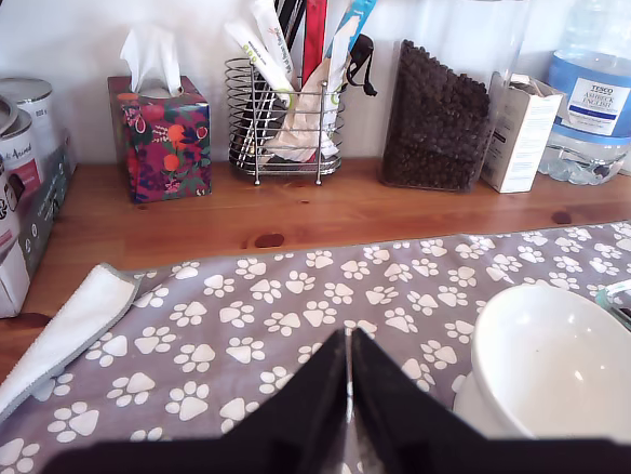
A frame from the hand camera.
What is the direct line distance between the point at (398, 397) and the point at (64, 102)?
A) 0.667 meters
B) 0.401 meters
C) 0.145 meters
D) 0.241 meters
A
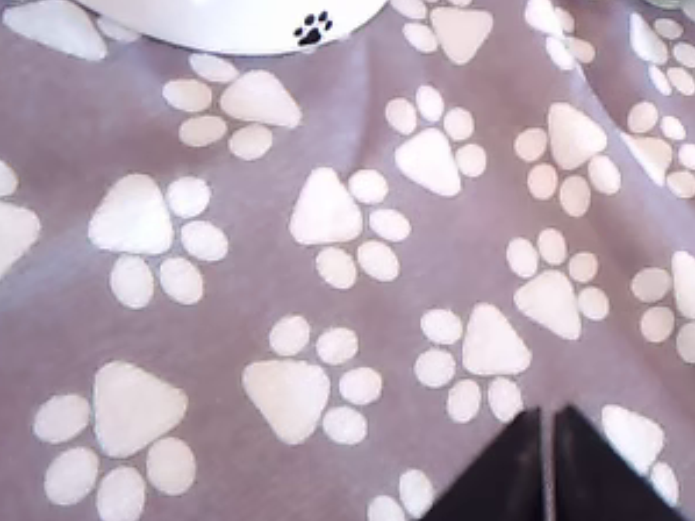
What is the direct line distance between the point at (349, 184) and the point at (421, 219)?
0.021 meters
